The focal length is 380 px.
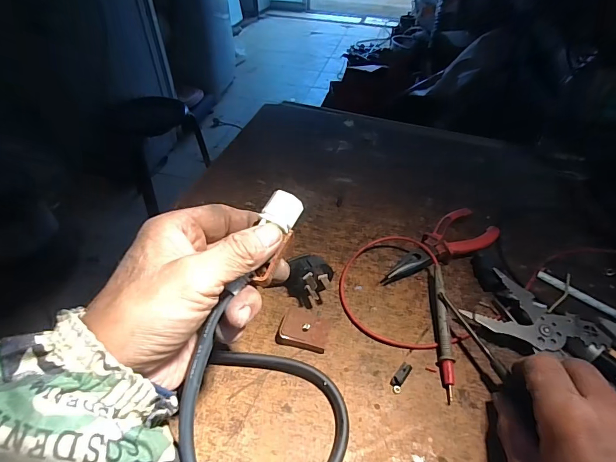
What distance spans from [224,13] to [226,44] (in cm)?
18.8

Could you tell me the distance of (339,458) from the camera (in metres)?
0.252

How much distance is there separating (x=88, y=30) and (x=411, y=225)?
1523 mm

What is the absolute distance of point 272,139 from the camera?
53.0cm

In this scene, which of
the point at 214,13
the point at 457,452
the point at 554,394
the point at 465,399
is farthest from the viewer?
the point at 214,13

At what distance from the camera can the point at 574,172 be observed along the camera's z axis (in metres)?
0.506

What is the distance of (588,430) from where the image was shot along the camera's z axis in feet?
0.652

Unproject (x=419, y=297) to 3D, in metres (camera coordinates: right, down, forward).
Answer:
(0.105, 0.063, 0.358)

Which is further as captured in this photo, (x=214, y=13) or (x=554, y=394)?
(x=214, y=13)

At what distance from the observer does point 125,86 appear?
160.1 centimetres

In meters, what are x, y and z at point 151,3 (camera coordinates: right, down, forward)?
(-0.685, -1.000, 1.661)

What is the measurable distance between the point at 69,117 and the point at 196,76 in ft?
2.827

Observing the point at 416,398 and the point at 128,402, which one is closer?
the point at 128,402

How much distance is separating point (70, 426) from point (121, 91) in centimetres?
172.6

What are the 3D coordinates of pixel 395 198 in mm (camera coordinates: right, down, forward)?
(107, -40, 465)

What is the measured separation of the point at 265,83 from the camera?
2.654 m

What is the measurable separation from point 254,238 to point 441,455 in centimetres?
20.2

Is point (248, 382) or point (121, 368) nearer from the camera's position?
point (121, 368)

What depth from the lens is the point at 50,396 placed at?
0.515 feet

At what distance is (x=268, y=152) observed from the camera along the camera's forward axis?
20.01 inches

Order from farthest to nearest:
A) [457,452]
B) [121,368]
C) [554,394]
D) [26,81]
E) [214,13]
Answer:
[214,13] → [26,81] → [457,452] → [554,394] → [121,368]

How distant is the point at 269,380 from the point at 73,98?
157.0 cm

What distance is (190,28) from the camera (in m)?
2.030
